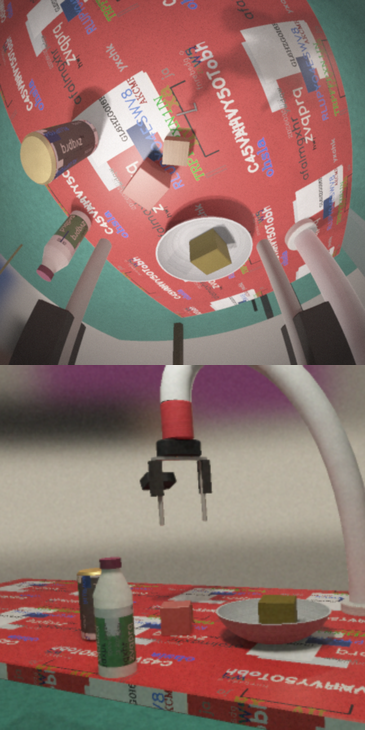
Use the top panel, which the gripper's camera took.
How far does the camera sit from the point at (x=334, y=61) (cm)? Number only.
18.5
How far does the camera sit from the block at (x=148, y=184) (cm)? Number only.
23.9
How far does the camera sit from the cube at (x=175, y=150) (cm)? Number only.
23.6
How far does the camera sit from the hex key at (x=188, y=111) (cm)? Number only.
24.1
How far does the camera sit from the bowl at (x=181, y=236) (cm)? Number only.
34.1
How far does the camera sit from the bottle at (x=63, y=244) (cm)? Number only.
23.8
